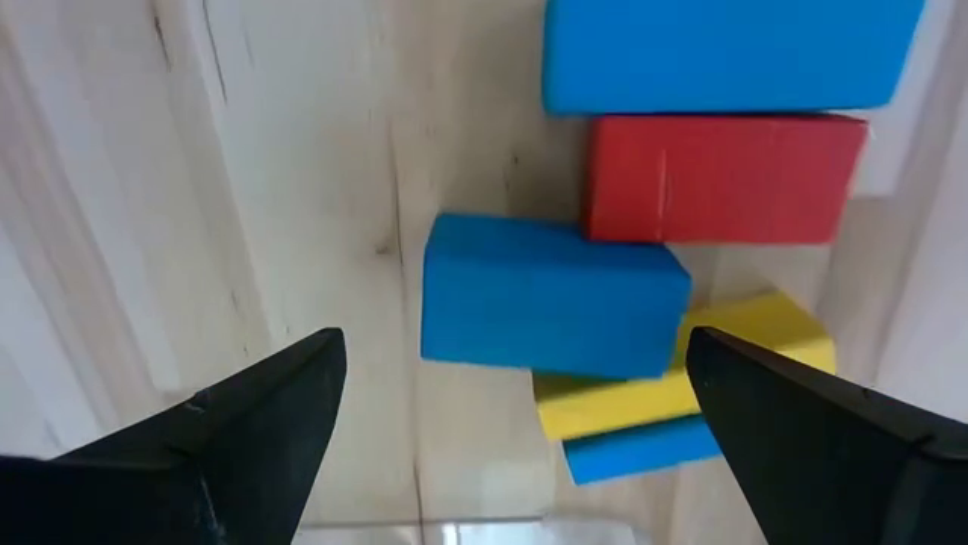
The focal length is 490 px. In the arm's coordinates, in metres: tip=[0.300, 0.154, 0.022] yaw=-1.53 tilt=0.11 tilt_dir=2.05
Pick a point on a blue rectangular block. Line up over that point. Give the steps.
Blue rectangular block: at (651, 447)
Spot straight below the gripper: (530, 336)
Gap right in the picture ≈ 0.034 m
Gap up in the picture ≈ -0.035 m
Picture right, in the arm's axes = (cos(yaw), sin(yaw)) = (cos(-1.53), sin(-1.53)) = (0.041, -0.999)
Picture up, in the arm's axes = (-sin(yaw), cos(yaw)) = (0.999, 0.041)
Move = gap right · picture right + gap up · picture up = 0.034 · (0.041, -0.999) + (-0.035) · (0.999, 0.041) = (-0.034, -0.035) m
New position = tip + move = (0.300, 0.154) + (-0.034, -0.035) = (0.266, 0.119) m
Distance to move = √((-0.034)² + (-0.035)²) = 0.049 m
Already lined up (within 0.02 m)? 0.049 ≥ 0.02, so no
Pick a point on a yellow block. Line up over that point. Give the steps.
Yellow block: at (586, 406)
Spot straight below the gripper: (530, 336)
Gap right in the picture ≈ 0.015 m
Gap up in the picture ≈ -0.023 m
Picture right, in the arm's axes = (cos(yaw), sin(yaw)) = (cos(-1.53), sin(-1.53)) = (0.041, -0.999)
Picture up, in the arm's axes = (-sin(yaw), cos(yaw)) = (0.999, 0.041)
Move = gap right · picture right + gap up · picture up = 0.015 · (0.041, -0.999) + (-0.023) · (0.999, 0.041) = (-0.022, -0.016) m
New position = tip + move = (0.300, 0.154) + (-0.022, -0.016) = (0.278, 0.138) m
Distance to move = √((-0.022)² + (-0.016)²) = 0.027 m
Already lined up (within 0.02 m)? 0.027 ≥ 0.02, so no
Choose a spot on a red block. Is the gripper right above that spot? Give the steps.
Red block: at (704, 179)
Spot straight below the gripper: (530, 336)
Gap right in the picture ≈ 0.037 m
Gap up in the picture ≈ 0.036 m
Picture right, in the arm's axes = (cos(yaw), sin(yaw)) = (cos(-1.53), sin(-1.53)) = (0.041, -0.999)
Picture up, in the arm's axes = (-sin(yaw), cos(yaw)) = (0.999, 0.041)
Move = gap right · picture right + gap up · picture up = 0.037 · (0.041, -0.999) + 0.036 · (0.999, 0.041) = (0.037, -0.035) m
New position = tip + move = (0.300, 0.154) + (0.037, -0.035) = (0.337, 0.119) m
Distance to move = √(0.037² + (-0.035)²) = 0.051 m
Lined up (within 0.02 m)? 0.051 ≥ 0.02, so no
